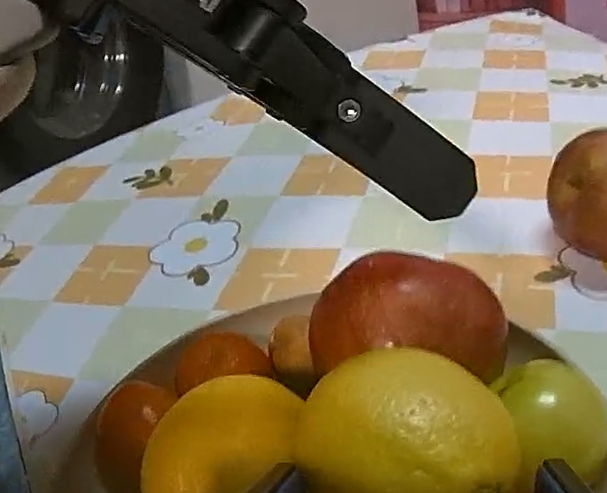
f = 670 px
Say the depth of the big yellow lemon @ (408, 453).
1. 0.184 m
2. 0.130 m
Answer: 2
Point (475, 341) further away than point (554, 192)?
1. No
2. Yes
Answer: 1
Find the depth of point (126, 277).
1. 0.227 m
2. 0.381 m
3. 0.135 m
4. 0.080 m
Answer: 2
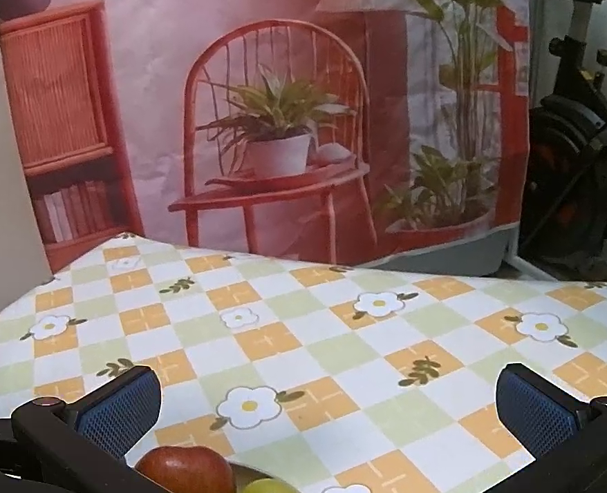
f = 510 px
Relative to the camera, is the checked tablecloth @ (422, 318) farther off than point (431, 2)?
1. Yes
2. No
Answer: 2
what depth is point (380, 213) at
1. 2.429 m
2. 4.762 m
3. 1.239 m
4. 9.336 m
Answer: 3
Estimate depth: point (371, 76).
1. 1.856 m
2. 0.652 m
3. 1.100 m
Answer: 3
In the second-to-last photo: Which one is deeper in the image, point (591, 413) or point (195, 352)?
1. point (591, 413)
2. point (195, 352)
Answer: 2
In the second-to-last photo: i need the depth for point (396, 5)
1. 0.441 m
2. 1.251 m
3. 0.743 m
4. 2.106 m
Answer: 2
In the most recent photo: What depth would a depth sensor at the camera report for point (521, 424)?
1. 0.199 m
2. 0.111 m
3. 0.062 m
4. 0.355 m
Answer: 2
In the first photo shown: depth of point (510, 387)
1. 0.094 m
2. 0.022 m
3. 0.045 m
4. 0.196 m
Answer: 4
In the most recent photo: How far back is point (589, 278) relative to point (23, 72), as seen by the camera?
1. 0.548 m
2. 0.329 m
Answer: 1
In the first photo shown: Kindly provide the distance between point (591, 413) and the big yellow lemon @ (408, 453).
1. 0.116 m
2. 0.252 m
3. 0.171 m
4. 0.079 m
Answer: 4
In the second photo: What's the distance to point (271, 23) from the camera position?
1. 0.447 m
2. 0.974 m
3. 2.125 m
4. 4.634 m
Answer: 2
